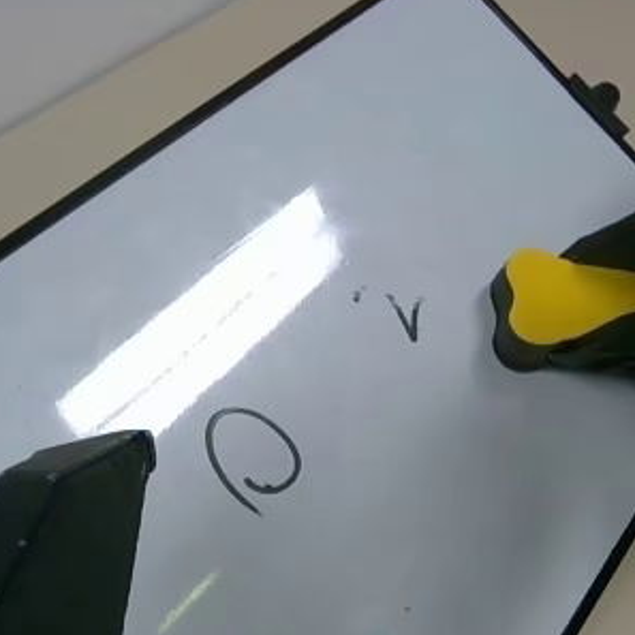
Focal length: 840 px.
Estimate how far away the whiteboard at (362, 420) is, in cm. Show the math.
Physical size ≈ 19.7 cm
Endpoints: (111, 169), (574, 631)
Size in pixels = √((574 - 111)² + (631 - 169)²) = 654 px
Distance = focal length × physical size / size in pixels = 840 × 19.7 / 654 = 25.3 cm
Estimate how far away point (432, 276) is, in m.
0.28
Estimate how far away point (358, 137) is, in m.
0.29
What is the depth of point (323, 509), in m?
0.24
